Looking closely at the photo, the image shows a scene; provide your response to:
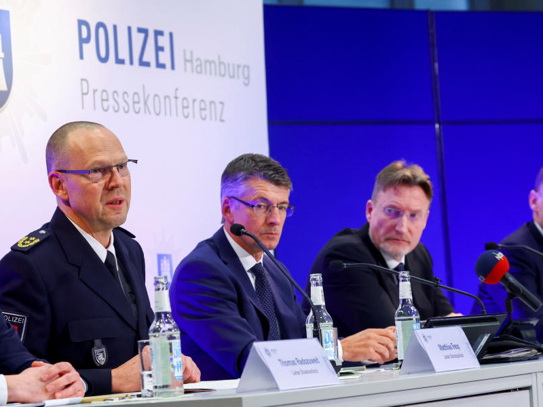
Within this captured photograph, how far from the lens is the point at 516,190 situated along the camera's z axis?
34.8 ft

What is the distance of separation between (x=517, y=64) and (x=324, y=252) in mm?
4233

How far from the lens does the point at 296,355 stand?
327cm

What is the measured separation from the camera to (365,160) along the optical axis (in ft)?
33.0

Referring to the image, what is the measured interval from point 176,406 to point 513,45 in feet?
26.3

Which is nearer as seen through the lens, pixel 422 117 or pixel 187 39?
pixel 187 39

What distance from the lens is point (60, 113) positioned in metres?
6.09

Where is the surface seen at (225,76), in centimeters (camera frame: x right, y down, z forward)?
(-21, -57, 750)

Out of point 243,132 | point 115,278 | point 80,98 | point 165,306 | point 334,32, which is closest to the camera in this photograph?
point 165,306

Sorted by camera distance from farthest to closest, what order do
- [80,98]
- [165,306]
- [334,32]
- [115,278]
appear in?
[334,32] → [80,98] → [115,278] → [165,306]

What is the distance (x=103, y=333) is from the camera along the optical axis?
191 inches

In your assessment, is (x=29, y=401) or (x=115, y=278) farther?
(x=115, y=278)

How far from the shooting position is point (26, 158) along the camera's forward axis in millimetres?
5860

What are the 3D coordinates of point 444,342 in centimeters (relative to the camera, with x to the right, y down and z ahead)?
(41, 33, 390)

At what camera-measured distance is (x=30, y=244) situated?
4901mm

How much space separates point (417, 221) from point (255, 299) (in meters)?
1.66

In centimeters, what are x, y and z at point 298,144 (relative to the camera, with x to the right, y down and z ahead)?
(16, -34, 976)

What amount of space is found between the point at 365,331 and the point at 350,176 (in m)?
4.89

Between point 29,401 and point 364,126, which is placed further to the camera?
point 364,126

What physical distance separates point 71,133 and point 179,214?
163 cm

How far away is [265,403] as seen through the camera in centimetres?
293

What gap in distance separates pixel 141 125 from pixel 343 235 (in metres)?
1.04

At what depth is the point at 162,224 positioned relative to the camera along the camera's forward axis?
6786 mm
